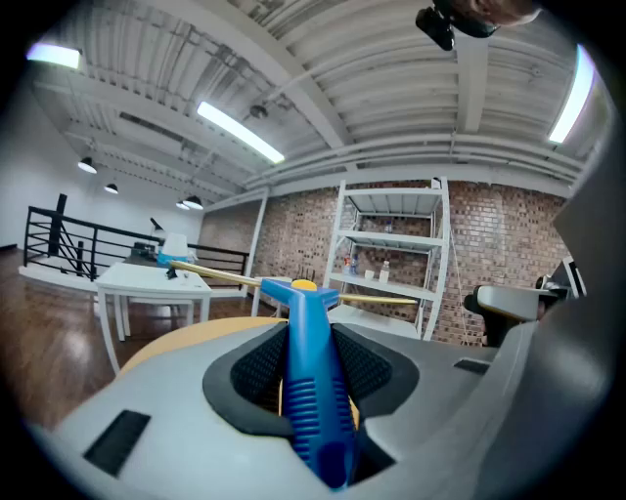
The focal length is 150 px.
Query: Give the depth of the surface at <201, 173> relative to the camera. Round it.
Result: Roughly 2.9 metres.
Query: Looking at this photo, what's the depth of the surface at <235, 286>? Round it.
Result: Around 3.5 metres.
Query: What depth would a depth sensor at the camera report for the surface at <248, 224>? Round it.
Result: 3.7 metres from the camera.
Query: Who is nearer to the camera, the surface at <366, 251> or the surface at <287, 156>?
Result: The surface at <366, 251> is closer to the camera.
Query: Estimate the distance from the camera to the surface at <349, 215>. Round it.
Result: It's about 2.2 metres away.
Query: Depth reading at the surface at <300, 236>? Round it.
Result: That's 2.7 metres.
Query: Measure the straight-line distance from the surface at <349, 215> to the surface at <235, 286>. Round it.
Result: I get 3.2 metres.
